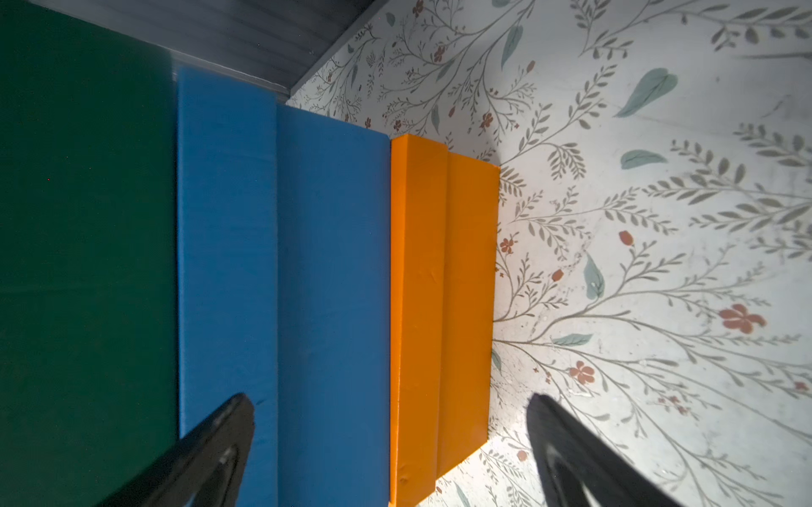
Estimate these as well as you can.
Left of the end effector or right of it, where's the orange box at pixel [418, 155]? right
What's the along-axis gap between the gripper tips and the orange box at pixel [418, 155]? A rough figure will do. 5 inches
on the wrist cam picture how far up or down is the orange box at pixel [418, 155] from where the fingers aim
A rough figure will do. 2 inches up
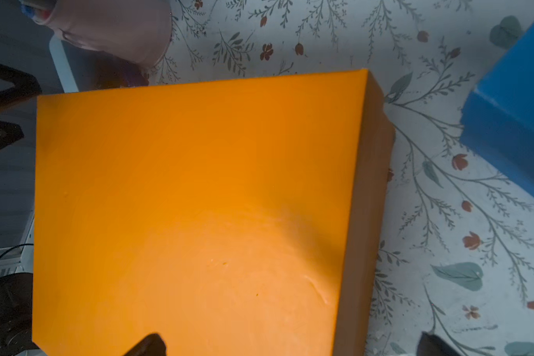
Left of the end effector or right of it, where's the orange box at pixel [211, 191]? left
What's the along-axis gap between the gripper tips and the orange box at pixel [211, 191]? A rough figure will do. 3 inches
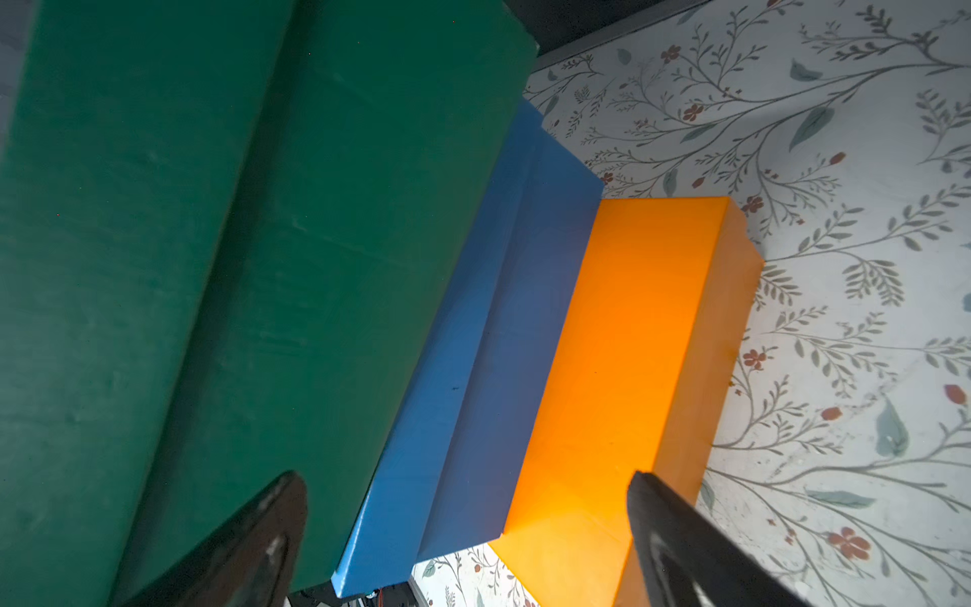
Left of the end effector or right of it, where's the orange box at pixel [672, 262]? right
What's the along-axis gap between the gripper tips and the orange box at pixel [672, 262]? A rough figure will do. 5 inches
